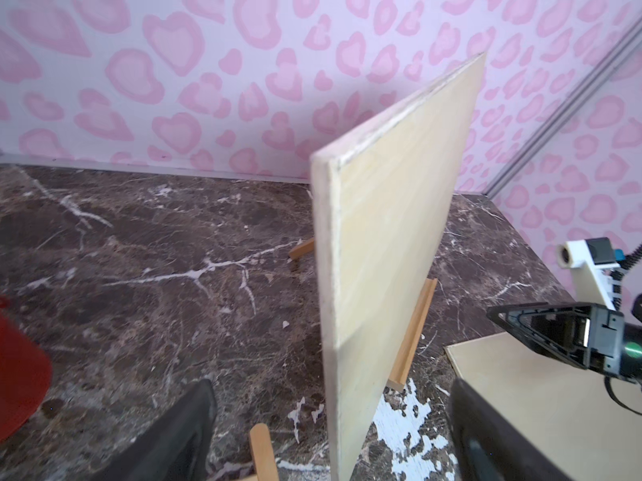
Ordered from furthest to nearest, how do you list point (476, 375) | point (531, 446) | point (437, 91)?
point (476, 375)
point (437, 91)
point (531, 446)

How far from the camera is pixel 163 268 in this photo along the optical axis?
376 mm

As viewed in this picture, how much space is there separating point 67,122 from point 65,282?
0.244 meters

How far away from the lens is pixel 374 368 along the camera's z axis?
0.202 m

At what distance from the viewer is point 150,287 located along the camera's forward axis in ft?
1.167

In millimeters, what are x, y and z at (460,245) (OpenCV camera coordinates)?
(334, 12, 632)

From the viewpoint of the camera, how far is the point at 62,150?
0.442 m

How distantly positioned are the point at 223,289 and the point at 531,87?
0.796m

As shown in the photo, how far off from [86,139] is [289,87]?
333mm

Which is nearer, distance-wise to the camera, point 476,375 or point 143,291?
point 143,291

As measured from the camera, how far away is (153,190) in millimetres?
449

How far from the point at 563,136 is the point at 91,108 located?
1.057m

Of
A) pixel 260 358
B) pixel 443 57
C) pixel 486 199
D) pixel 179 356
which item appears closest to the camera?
pixel 179 356

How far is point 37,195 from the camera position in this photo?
15.06 inches

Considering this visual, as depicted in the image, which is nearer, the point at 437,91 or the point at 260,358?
the point at 437,91

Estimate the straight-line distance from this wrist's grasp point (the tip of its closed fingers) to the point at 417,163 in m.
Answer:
0.115

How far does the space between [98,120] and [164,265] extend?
0.246 meters

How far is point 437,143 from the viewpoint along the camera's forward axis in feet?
0.600

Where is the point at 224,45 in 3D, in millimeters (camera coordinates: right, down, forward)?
(-142, -270, 404)

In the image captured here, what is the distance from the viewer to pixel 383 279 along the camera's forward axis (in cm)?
15.1

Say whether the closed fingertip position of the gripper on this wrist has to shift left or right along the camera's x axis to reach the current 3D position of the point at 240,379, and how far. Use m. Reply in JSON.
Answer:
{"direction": "left", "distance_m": 0.099}

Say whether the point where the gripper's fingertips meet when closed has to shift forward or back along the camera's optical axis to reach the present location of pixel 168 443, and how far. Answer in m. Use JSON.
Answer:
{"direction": "back", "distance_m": 0.027}

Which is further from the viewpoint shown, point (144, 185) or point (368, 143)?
point (144, 185)

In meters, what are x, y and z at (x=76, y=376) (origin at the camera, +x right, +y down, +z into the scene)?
(-0.246, 0.128, 0.281)

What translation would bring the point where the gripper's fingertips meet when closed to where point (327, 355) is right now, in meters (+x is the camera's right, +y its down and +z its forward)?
(-0.001, -0.004, 0.020)

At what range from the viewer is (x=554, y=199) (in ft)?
2.427

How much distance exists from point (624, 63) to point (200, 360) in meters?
1.040
